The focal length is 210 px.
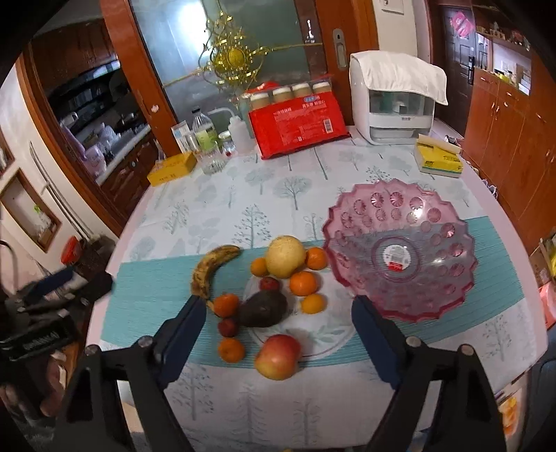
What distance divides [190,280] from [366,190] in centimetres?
39.9

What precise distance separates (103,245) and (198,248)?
1406 millimetres

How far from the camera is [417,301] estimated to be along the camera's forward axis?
259 mm

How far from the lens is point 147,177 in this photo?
2.236ft

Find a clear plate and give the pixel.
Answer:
(330, 330)

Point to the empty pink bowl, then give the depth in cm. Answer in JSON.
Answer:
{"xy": [400, 250], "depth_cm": 35.0}

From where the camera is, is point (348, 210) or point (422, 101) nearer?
point (348, 210)

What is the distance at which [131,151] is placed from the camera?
1.34 meters

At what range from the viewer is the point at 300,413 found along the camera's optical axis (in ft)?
0.75

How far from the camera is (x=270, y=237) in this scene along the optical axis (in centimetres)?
43.8

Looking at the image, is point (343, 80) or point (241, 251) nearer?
point (241, 251)

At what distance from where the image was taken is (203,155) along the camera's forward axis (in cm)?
61.1

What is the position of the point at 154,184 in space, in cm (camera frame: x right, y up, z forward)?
(-48.2, 21.3, 70.0)

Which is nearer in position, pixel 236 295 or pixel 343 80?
pixel 236 295

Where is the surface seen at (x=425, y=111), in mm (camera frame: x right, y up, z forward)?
(458, 397, 452)

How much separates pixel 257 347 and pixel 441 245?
37.3 cm

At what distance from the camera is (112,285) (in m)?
0.14

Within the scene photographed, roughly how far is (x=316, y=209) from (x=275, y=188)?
131 millimetres

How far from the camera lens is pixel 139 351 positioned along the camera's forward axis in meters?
0.07
